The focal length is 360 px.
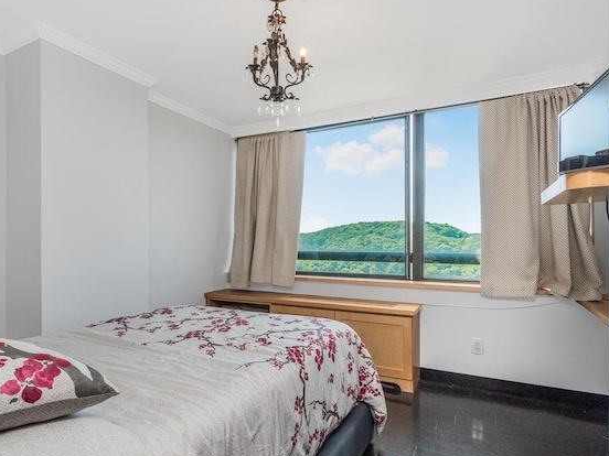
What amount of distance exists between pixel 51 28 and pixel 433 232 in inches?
132

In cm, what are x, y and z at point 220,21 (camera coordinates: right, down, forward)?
(-53, -128, 224)

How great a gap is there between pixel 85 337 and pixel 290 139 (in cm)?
286

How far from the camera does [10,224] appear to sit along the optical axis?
241cm

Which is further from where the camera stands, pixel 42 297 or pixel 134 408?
pixel 42 297

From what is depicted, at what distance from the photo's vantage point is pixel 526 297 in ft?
9.61

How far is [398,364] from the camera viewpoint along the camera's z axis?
2.95m

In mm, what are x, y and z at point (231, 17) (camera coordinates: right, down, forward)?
(-448, -1278, 2202)

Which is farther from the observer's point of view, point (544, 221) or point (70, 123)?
point (544, 221)

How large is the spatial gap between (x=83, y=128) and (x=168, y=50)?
0.82m

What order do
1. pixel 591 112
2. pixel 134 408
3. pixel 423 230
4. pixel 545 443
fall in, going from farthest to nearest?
pixel 423 230 → pixel 545 443 → pixel 591 112 → pixel 134 408

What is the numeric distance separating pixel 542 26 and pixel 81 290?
11.5 feet

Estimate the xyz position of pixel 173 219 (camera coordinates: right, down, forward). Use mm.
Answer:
(-1295, -78, 3498)

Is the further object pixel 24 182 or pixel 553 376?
pixel 553 376

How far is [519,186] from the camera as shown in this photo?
2.97 metres

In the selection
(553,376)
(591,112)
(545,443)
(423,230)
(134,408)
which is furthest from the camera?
(423,230)

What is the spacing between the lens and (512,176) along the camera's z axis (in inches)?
118

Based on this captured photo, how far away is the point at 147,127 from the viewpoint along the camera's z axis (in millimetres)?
3074

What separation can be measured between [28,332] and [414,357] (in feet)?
9.40

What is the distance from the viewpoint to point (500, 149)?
3.06 meters

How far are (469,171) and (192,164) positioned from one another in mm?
2715

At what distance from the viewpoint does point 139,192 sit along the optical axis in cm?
295

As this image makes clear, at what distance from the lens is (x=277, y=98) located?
6.72ft
